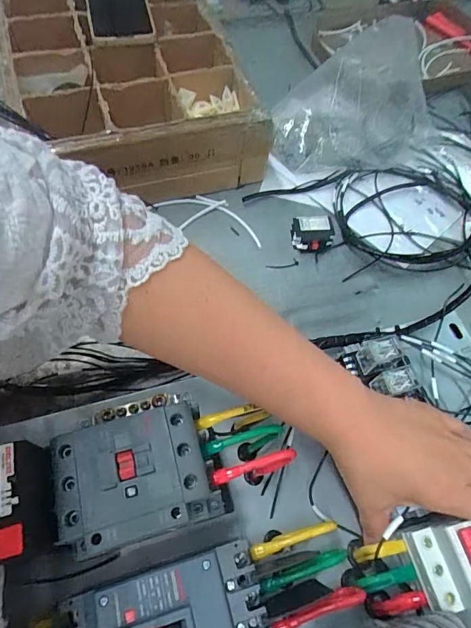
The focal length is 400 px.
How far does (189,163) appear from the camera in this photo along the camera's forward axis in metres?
0.48

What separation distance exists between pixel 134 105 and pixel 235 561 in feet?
1.58

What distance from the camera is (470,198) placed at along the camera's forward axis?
21.41 inches

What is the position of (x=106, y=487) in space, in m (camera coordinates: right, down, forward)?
(-0.080, 0.107, 0.250)

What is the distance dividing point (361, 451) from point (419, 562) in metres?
0.11

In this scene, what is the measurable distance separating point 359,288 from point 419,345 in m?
0.10

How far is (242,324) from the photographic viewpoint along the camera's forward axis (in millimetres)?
255

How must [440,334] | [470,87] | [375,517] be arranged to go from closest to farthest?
1. [375,517]
2. [440,334]
3. [470,87]

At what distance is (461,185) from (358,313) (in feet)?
0.82

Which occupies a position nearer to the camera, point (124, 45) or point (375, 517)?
point (375, 517)

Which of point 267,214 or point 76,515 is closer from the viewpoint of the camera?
point 76,515

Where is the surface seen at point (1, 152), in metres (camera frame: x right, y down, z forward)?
(-0.106, -0.073, 0.182)

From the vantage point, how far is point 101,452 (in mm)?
259

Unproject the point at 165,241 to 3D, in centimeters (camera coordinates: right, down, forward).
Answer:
(-4.2, -4.3, 24.1)

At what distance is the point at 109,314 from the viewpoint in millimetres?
239

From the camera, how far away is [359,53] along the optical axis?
1.685 ft

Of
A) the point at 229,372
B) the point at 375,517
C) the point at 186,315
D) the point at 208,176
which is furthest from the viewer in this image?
the point at 208,176

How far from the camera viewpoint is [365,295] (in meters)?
0.48

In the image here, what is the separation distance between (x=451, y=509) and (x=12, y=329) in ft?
1.01

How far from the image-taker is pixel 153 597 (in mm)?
263

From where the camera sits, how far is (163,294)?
235 millimetres

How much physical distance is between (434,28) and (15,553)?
3.381 ft

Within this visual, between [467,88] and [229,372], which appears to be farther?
[467,88]
